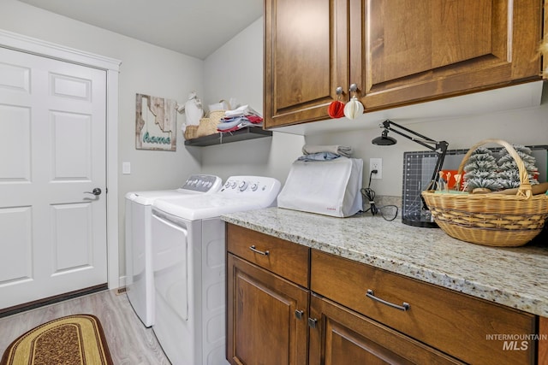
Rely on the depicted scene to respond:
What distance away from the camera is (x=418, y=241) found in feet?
2.80

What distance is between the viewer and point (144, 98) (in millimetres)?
2588

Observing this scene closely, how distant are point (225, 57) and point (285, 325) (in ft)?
8.14

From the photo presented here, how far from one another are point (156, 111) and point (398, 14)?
2430mm

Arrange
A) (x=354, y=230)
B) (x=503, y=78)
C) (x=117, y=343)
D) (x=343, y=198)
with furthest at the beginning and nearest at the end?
(x=117, y=343) → (x=343, y=198) → (x=354, y=230) → (x=503, y=78)

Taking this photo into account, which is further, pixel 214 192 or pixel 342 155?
pixel 214 192

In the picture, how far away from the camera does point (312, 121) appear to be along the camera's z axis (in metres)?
1.28

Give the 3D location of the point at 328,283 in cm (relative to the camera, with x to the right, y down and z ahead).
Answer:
(18, 34, 85)

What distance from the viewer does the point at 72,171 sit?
2266 mm

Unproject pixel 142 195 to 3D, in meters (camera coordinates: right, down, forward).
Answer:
(-1.05, 0.10, 2.04)

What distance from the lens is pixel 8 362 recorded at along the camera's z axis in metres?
1.49

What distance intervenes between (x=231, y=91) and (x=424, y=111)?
189 centimetres

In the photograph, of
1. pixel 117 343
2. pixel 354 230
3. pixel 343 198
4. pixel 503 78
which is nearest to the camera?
pixel 503 78

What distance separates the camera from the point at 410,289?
0.65 m

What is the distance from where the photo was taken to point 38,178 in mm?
2125

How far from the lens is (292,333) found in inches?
38.5

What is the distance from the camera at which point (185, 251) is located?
1.28 m

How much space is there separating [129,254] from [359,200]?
6.38ft

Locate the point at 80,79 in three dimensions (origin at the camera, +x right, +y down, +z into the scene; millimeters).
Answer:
(-1739, -921, 2285)

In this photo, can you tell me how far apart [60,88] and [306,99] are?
7.41 ft

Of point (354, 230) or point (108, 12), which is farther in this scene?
point (108, 12)

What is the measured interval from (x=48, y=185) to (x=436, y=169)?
282 centimetres

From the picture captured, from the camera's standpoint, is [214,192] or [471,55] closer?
[471,55]
